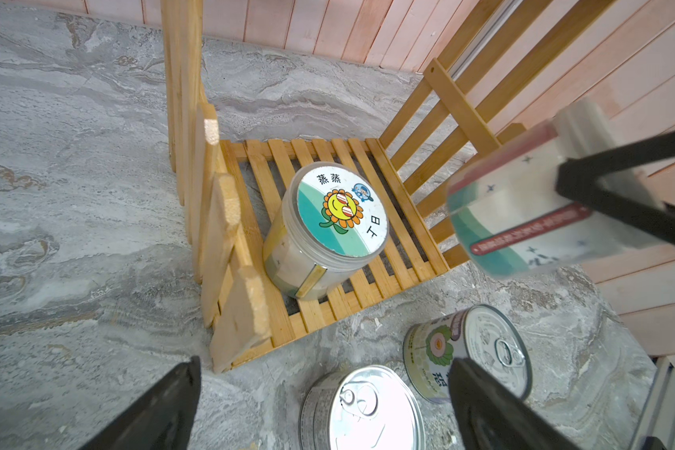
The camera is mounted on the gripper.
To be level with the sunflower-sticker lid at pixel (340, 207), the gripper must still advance 11 cm.
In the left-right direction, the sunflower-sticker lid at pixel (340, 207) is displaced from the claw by 1 cm to the right.
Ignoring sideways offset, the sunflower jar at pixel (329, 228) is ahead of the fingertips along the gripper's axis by 10 cm.
